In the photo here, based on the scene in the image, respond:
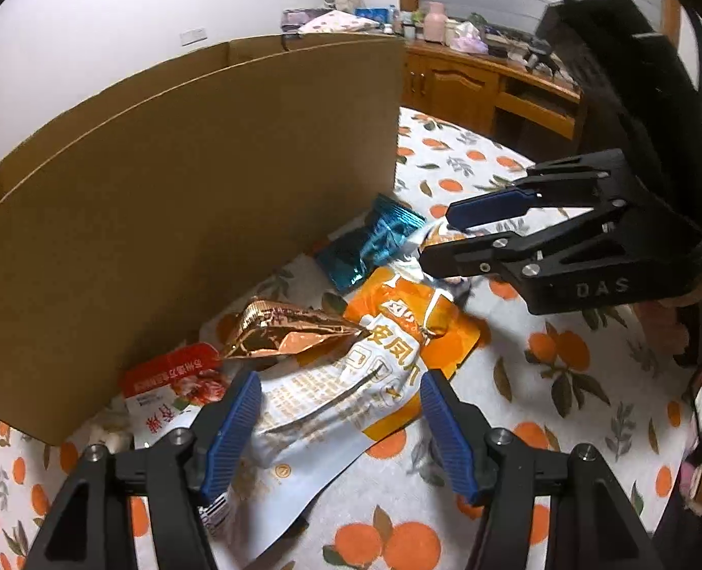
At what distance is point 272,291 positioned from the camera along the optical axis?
180mm

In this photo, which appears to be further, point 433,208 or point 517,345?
point 433,208

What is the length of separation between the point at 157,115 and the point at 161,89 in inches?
9.57

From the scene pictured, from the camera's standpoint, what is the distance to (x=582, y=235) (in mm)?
101

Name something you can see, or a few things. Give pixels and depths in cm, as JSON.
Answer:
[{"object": "copper foil pack", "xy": [285, 329], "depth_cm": 13.0}, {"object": "white-and-orange pouch", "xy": [340, 392], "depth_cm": 12.2}, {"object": "red-topped bag", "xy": [170, 378], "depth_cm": 12.7}]

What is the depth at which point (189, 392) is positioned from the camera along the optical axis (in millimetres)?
125

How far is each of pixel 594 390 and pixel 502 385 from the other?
0.064 m

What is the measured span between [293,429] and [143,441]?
7.9 centimetres

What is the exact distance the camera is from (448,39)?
3.702ft

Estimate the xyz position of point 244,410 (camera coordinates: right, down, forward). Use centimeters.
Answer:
(-3.6, 4.3, 9.6)

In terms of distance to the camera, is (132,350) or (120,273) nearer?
(120,273)

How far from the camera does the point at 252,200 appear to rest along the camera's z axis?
0.143 m

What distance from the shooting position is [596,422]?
11.9 cm

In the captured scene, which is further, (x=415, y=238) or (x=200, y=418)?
(x=415, y=238)

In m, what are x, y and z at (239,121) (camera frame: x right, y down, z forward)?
(-0.045, -0.067, 0.110)

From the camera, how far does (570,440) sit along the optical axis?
11.5 centimetres

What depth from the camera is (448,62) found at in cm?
104.2

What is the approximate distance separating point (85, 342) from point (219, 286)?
7.9 centimetres
